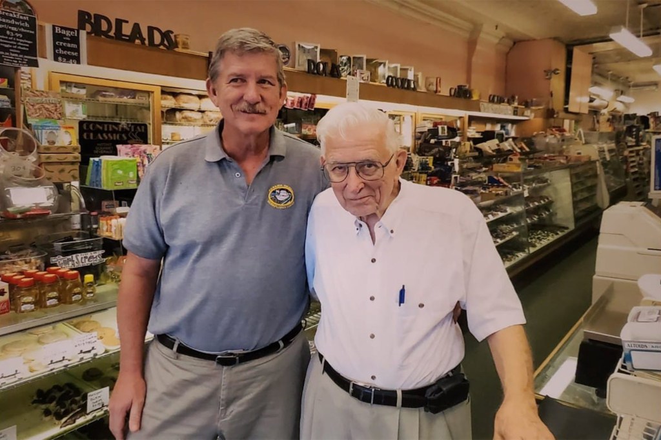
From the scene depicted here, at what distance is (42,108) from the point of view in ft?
8.72

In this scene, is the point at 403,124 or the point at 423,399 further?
the point at 403,124

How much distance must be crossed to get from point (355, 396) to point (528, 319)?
4319 mm

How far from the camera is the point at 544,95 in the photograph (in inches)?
460

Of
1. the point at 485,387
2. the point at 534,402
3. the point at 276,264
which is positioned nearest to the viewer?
the point at 534,402

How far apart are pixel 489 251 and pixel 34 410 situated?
7.73 ft

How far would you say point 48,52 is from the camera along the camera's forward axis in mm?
3102

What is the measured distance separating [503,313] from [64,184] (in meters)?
2.32

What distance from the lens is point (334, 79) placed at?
586 centimetres

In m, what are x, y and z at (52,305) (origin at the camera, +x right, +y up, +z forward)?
(-1.33, -0.41, 2.38)

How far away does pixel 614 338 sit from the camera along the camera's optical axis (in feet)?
7.86

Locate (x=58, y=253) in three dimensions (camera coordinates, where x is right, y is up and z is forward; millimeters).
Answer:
(-1379, -172, 2510)

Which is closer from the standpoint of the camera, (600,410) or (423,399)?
(423,399)

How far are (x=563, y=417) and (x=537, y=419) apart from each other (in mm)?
1083

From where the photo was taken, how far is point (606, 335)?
240cm

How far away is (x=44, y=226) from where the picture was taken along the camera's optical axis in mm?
2533

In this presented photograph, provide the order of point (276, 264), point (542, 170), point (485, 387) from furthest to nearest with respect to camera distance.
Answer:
1. point (542, 170)
2. point (485, 387)
3. point (276, 264)

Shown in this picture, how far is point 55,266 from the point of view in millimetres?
2471

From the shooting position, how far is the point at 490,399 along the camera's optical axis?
3.59 meters

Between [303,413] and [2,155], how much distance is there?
191 cm

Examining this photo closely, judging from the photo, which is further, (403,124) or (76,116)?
(403,124)

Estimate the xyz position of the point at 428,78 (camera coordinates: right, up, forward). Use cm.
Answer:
(172, 247, 864)

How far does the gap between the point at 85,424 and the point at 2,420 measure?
1.22ft
